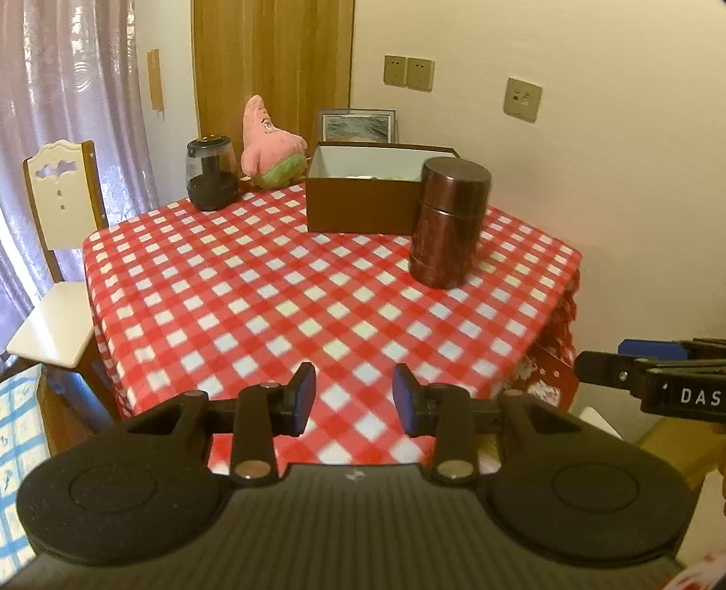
<question>Say the depth of the red-and-white checked cloth at 272,294. Report lengths in inches.</question>
<answer>about 21.2in</answer>
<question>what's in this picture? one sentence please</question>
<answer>a table with a red and white checked cloth holds a glass container, a pink plush toy, an open brown box, a framed picture and a dark shiny canister, with a black gripper in the foreground.</answer>
<question>i need the depth for the spot at pixel 458,301
Report lengths in inches.</question>
<answer>about 21.6in</answer>
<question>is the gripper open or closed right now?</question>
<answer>it's open, with a gap between its two fingers.</answer>
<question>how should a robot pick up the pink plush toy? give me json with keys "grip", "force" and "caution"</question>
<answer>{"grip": "close the fingers around the middle of its body", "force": "gentle, since it's soft and squishes easily", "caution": "don't knock the glass container beside it"}</answer>
